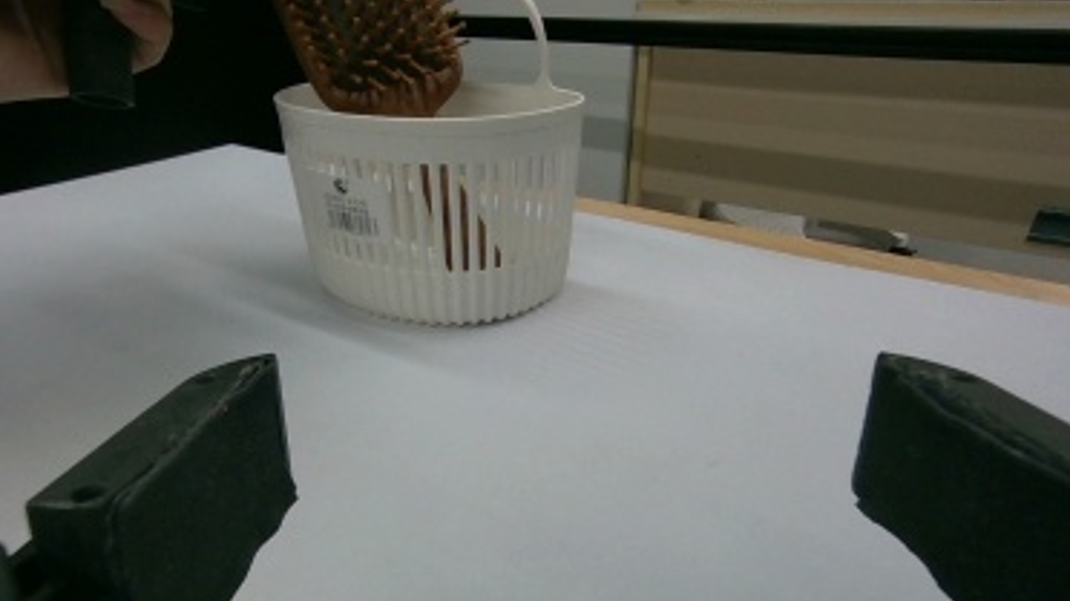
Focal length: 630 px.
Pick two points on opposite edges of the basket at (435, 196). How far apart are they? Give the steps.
Actual size ~ 14.5 cm
Edges: (309, 238), (579, 131)
Size in the image = sqrt((579 - 309)**2 + (238 - 131)**2) = 290 px
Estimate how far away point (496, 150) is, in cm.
26.8
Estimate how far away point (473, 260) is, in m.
0.294
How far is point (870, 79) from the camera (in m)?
1.176
